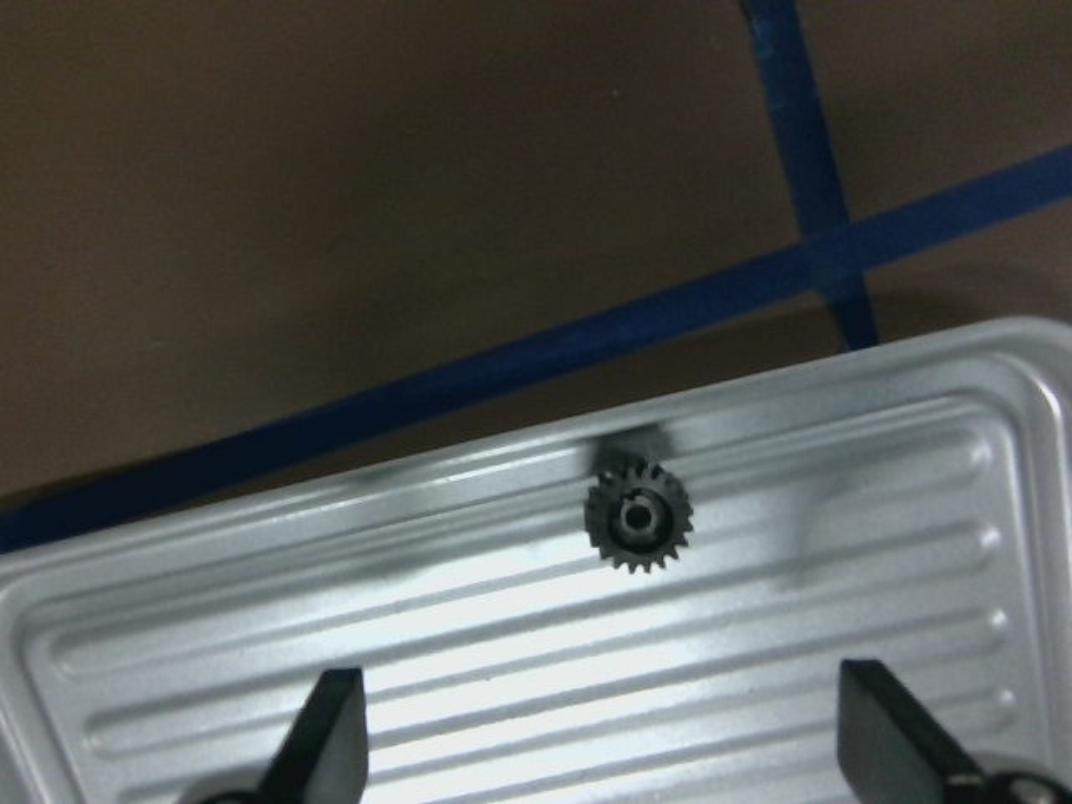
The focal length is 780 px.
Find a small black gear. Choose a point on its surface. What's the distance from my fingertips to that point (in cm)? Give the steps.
Where the fingertips would meet: pixel (596, 682), depth ~ 16.0 cm
Small black gear: pixel (639, 510), depth ~ 15.7 cm
Ahead = object depth - fingertip depth = 15.7 - 16.0 = -0.3 cm
Right of the fingertips ~ 0.8 cm
Down from the fingertips ~ -3.6 cm
Distance = sqrt(ahead**2 + right**2 + down**2) = sqrt((-0.3)**2 + 0.8**2 + (-3.6)**2) = 3.7 cm
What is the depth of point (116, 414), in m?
0.164
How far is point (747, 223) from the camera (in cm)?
15.5
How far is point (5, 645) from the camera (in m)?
0.170
